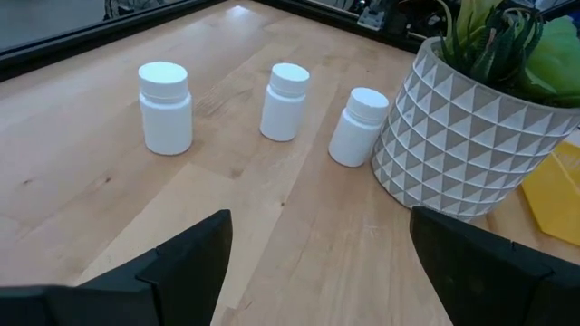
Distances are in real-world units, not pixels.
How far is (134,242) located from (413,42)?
66.0cm

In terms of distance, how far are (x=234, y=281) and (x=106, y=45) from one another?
0.357 meters

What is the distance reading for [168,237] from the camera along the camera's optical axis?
0.202 metres

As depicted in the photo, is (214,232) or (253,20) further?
(253,20)

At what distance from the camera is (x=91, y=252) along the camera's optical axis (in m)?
0.183

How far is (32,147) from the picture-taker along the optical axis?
0.233 meters

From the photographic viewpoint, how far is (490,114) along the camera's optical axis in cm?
19.8

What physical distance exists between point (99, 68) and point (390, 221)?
35.6 centimetres

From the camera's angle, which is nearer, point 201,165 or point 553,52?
point 553,52

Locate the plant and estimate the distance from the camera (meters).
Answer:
(471,118), 0.206 meters

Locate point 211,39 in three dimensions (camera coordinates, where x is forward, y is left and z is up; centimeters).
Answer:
(46.0, 12.7, 20.0)

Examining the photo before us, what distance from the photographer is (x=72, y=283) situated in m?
0.168

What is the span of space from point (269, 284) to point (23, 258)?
0.148 metres

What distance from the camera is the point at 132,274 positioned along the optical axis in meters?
0.061

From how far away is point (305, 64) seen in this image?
1.531 feet

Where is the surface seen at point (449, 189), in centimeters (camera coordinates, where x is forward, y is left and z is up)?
(24.1, -13.0, -2.0)

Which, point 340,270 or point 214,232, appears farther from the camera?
point 340,270

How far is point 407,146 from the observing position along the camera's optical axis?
0.251 metres
